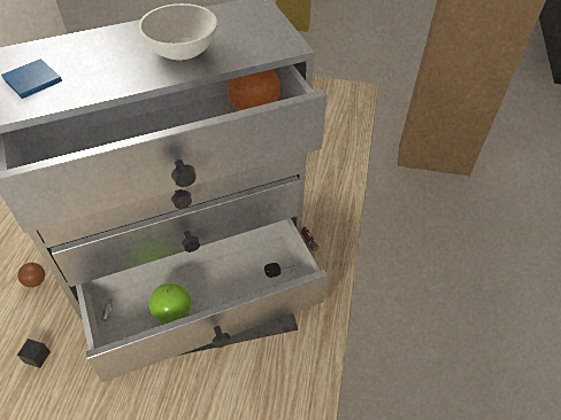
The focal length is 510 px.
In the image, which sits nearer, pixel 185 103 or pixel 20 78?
pixel 20 78

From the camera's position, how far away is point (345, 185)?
3.399 feet

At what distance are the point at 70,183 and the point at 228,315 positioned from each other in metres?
0.32

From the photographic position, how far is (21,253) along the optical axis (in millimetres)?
913

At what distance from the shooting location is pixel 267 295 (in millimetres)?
753

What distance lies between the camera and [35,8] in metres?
1.20

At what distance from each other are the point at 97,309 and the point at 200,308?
170mm

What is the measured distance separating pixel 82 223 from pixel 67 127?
12.6 centimetres

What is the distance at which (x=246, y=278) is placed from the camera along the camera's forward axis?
2.853ft

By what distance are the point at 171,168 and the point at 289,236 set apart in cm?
34.9

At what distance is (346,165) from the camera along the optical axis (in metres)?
1.07

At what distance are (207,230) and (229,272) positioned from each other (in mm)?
132

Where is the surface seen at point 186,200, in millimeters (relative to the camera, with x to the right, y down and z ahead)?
(-123, -12, 668)

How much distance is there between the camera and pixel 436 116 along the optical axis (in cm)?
192.6

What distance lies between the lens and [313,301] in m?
0.82

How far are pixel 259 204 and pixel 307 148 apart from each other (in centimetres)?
16.3

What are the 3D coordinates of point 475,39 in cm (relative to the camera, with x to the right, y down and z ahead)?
(62.8, -54.9, 168.2)

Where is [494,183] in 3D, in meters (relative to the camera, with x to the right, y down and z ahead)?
(0.870, -0.108, 2.089)

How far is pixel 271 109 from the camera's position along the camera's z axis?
0.58 metres
